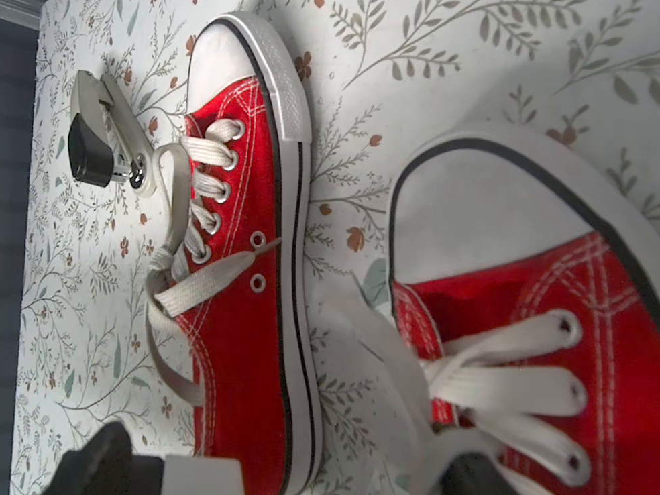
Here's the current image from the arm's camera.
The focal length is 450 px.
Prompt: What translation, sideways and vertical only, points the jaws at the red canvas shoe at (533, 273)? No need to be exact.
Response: Right: 3 inches; up: 0 inches

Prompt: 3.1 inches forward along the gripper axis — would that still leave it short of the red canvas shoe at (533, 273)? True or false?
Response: False

